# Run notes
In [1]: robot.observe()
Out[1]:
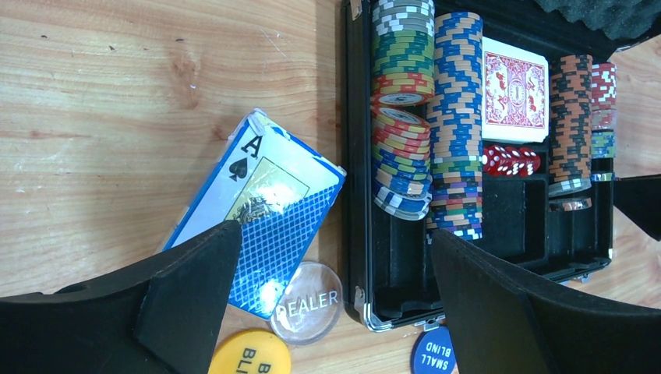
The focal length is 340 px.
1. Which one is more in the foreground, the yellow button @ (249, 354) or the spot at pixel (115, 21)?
spot at pixel (115, 21)
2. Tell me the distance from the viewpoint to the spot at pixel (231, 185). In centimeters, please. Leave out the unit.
16.5
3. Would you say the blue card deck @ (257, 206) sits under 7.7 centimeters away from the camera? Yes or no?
No.
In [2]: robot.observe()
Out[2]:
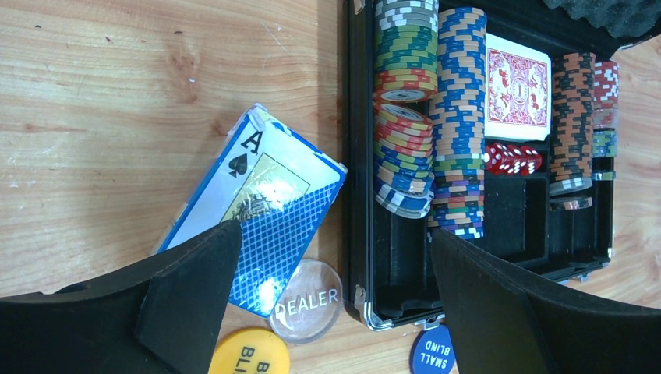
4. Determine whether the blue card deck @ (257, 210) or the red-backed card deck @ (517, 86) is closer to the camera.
blue card deck
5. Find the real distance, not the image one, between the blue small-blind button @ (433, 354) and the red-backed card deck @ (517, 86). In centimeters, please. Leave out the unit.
21.7
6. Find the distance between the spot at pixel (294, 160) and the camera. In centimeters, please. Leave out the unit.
17.7
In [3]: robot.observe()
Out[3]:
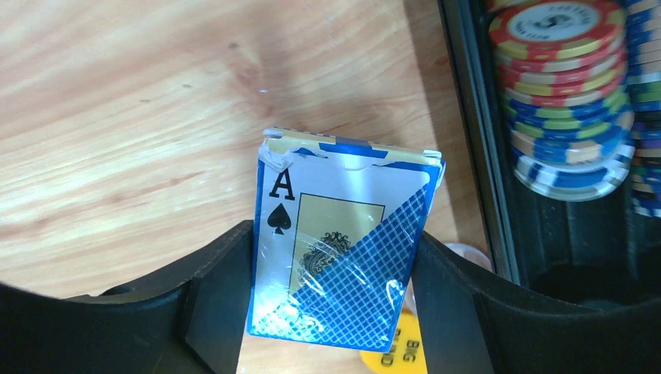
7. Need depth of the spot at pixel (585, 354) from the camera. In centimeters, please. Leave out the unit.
4.7
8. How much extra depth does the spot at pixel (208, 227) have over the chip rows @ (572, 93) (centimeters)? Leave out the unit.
7.9
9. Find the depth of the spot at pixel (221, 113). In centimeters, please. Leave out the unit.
16.6
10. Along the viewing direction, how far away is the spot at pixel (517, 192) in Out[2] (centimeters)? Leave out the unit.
29.7
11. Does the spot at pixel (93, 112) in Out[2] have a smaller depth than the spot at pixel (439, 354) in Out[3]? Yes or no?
No.
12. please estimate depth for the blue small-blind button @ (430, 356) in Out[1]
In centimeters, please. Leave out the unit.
25.7
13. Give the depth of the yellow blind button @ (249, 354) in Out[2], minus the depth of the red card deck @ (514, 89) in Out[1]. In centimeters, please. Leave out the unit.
-7.2
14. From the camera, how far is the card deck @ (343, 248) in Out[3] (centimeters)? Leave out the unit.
12.8
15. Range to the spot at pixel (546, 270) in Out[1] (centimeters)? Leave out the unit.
27.7
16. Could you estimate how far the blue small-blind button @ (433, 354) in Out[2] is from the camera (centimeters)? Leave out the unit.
25.8
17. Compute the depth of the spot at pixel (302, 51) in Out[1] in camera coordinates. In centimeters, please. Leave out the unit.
20.5
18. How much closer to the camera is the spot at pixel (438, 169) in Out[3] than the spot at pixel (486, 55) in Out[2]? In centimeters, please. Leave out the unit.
12.0
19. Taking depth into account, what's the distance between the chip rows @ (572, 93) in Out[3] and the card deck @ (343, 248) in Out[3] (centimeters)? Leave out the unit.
9.4
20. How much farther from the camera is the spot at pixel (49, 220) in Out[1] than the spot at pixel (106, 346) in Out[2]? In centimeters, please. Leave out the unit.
8.4
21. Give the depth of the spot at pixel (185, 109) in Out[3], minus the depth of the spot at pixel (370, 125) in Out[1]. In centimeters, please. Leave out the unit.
-3.3
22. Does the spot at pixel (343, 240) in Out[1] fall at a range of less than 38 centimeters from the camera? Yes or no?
Yes.
